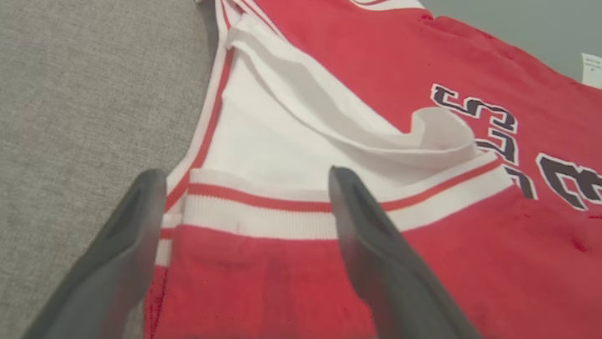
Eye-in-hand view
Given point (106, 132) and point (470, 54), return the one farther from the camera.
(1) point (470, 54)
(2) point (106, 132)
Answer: 1
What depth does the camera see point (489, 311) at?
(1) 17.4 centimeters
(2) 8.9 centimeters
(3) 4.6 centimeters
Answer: 1
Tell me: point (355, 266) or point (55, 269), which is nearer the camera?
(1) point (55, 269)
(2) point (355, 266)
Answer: 2
